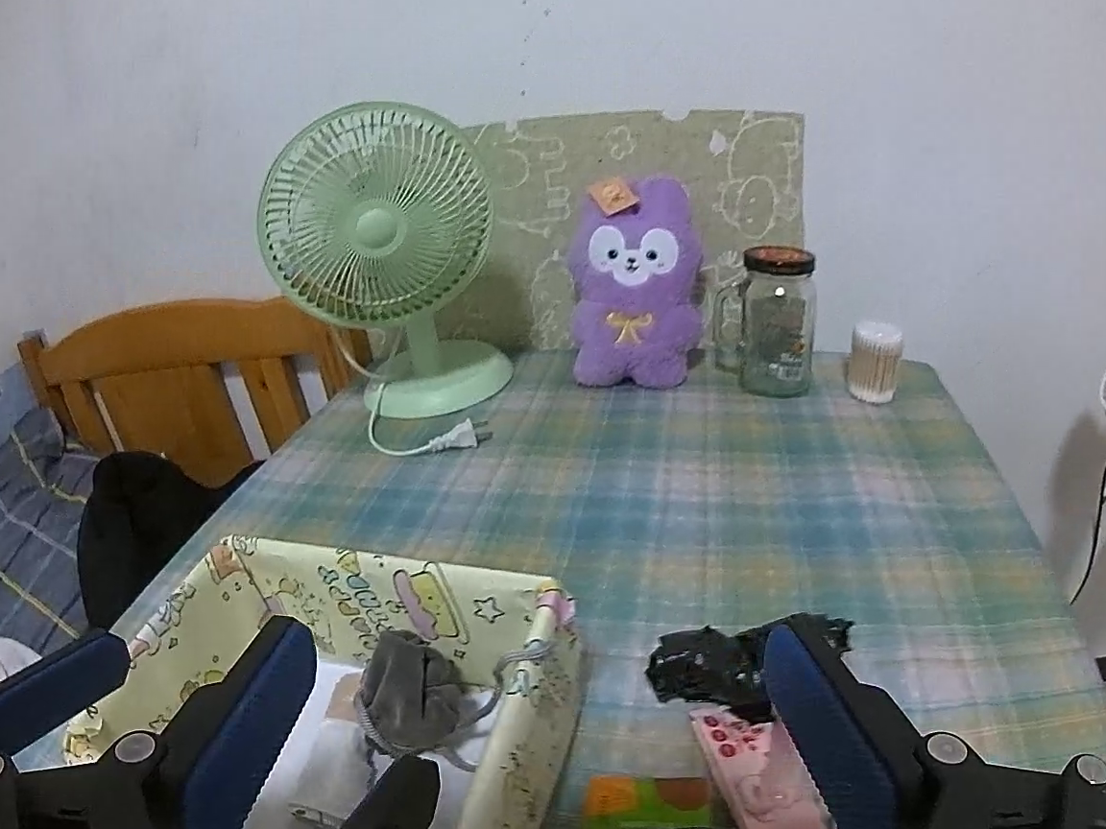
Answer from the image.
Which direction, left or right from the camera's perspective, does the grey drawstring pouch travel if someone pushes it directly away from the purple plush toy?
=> left
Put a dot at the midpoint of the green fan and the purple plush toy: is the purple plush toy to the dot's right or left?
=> right
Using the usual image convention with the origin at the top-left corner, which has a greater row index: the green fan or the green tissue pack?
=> the green tissue pack
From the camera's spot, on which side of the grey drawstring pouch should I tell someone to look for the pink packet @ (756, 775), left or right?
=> right
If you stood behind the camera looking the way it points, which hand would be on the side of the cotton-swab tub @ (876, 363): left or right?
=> right
